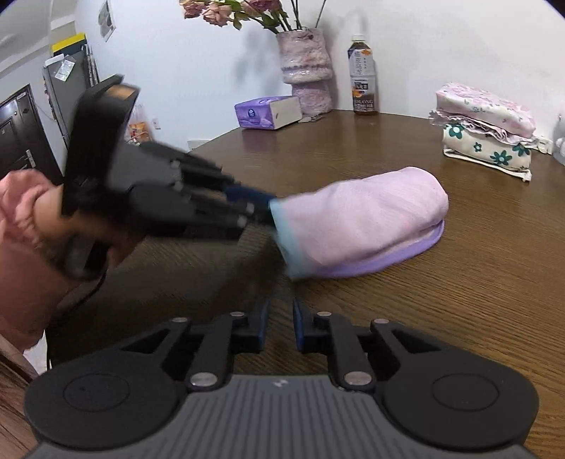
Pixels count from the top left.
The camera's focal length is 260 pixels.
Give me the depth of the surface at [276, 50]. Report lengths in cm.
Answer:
67.8
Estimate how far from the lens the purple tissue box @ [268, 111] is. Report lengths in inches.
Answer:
21.1
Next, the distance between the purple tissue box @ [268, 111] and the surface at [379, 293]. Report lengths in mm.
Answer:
486
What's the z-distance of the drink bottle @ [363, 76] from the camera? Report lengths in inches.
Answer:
20.1
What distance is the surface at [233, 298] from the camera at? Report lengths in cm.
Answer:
21.0
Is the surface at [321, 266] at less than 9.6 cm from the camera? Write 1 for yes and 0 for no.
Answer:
0
